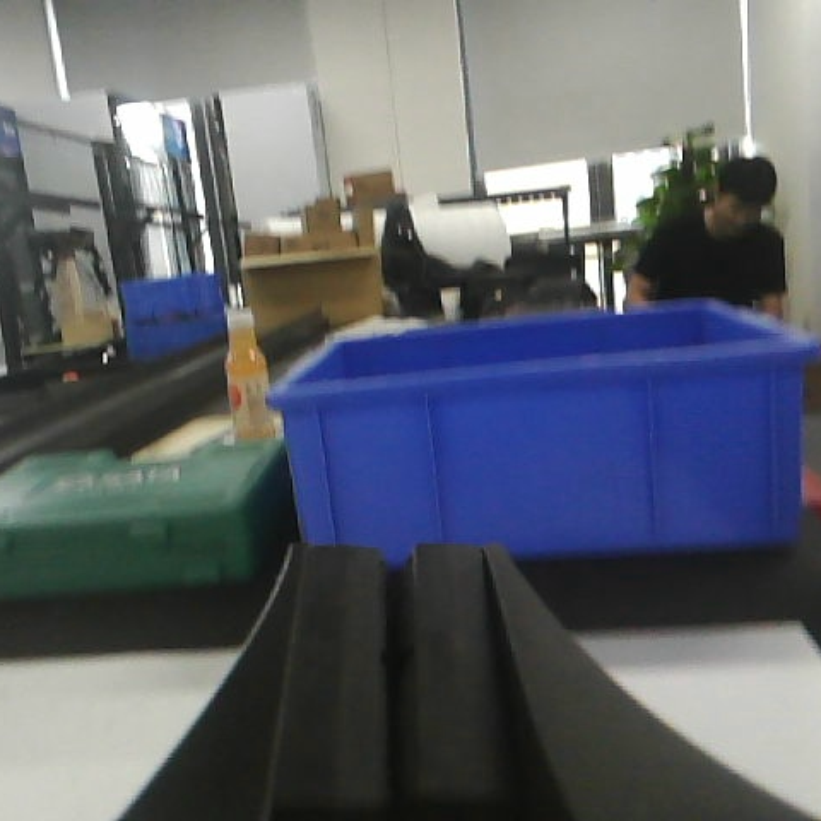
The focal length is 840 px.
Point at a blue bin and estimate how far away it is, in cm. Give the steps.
Position in the image: (596, 431)
Opposite edges: (288, 447), (801, 419)
Span in the image = √((801 - 288)² + (447 - 419)²) = 514 px
Actual span ≈ 44.1 cm
Distance = focal length × actual span / span in the image = 840 × 44.1 / 514 = 72.1 cm
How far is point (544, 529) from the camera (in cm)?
75.8
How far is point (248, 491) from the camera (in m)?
0.826
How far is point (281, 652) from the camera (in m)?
0.093
